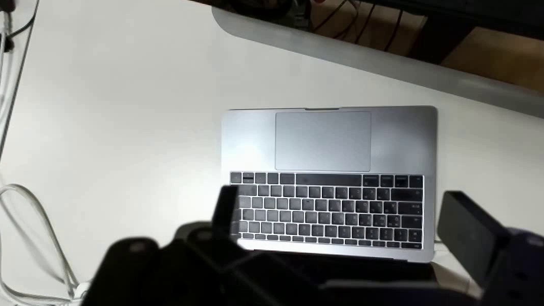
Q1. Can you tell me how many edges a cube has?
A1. A cube has 12 edges.

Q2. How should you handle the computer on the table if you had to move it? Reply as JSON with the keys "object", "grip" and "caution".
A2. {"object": "laptop", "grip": "close it gently, then hold the body firmly from the sides and keep it level", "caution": "check for attached cables first and don't press on the keys or screen"}

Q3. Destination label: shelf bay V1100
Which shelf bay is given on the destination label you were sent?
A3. The destination label gives shelf bay V1100.

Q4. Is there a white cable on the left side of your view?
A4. Yes, there is.

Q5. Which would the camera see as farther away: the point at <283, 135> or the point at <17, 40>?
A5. The point at <17, 40>

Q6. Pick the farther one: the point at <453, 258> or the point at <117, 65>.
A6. The point at <117, 65>

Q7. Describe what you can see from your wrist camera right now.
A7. I'm looking down at an open silver laptop with black keys on a white tabletop, and it appears upside down from my view. White cables lie at the left side, and dark cables and a black object are beyond the table's edge at the top. Dark parts of my gripper cover much of the bottom of the view.

